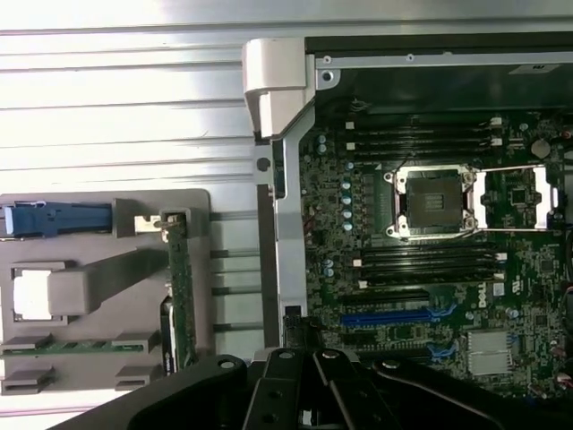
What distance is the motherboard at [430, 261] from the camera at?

36.2 centimeters

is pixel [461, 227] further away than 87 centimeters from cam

no

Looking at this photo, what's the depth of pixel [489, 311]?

36.7 centimeters

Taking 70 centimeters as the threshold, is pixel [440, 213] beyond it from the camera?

no

